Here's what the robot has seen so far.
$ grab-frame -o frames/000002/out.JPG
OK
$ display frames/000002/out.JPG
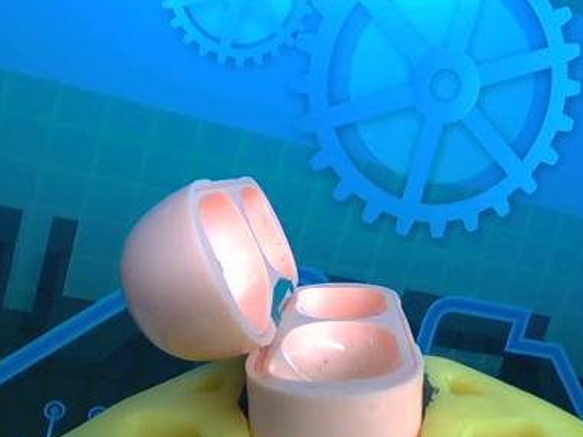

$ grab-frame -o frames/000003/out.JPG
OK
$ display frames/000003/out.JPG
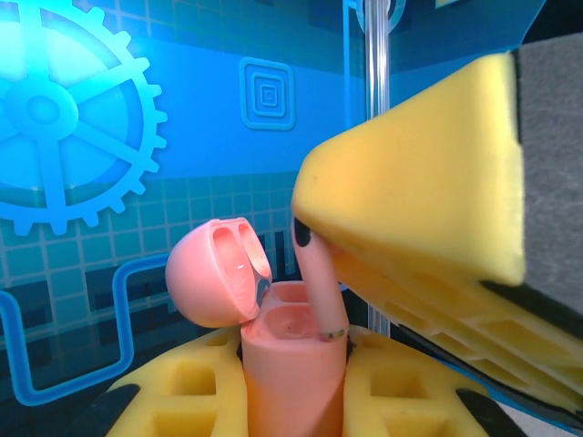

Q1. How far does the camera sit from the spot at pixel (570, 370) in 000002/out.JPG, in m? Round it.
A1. 0.64 m.

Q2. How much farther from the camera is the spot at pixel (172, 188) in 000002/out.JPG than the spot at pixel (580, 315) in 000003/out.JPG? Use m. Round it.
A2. 0.48 m.

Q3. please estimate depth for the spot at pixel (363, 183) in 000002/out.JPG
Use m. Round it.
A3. 0.55 m.

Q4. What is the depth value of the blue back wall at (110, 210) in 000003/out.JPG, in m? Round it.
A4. 0.46 m.

